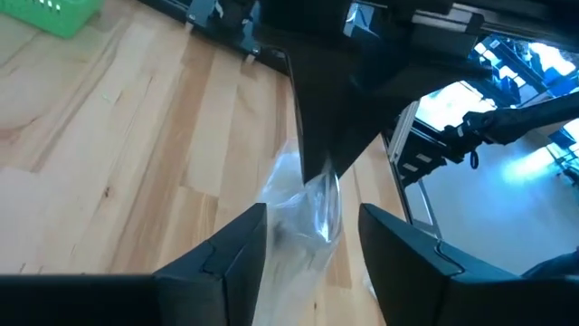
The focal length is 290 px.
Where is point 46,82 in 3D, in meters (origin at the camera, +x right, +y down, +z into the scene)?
(-0.245, -0.083, 0.290)

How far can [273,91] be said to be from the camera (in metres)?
0.50

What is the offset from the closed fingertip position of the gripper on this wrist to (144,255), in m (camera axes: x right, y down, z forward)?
(-0.136, 0.058, 0.140)

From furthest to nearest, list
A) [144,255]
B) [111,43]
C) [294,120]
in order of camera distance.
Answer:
[294,120], [111,43], [144,255]

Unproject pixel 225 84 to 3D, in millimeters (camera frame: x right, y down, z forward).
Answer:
(-98, -121, 437)

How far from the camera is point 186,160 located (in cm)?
32.6

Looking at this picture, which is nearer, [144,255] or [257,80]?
[144,255]

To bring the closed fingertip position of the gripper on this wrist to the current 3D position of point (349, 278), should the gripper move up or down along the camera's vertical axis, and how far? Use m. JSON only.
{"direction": "down", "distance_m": 0.118}

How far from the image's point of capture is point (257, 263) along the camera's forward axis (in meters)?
0.09

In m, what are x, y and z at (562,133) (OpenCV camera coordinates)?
(4.044, -0.481, 4.329)

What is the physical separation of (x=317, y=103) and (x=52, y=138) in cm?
27.8

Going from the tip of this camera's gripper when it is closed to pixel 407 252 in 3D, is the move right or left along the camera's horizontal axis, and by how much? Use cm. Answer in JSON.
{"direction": "right", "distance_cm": 1.8}

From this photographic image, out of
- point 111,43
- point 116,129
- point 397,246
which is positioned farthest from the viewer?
point 111,43

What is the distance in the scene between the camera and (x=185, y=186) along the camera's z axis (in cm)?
30.7

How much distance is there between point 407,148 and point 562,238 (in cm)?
374.9

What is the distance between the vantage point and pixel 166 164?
0.31 metres

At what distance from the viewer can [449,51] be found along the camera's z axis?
3.69 inches

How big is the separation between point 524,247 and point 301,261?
332.9 centimetres

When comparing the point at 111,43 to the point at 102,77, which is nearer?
the point at 102,77

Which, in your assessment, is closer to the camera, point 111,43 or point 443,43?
point 443,43

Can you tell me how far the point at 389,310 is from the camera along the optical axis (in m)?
0.08

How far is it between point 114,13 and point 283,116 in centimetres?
27.4

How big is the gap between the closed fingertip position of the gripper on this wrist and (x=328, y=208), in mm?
12

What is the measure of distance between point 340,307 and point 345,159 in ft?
0.86

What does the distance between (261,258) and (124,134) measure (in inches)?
10.89

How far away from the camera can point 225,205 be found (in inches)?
12.63

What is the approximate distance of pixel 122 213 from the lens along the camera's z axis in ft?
0.85
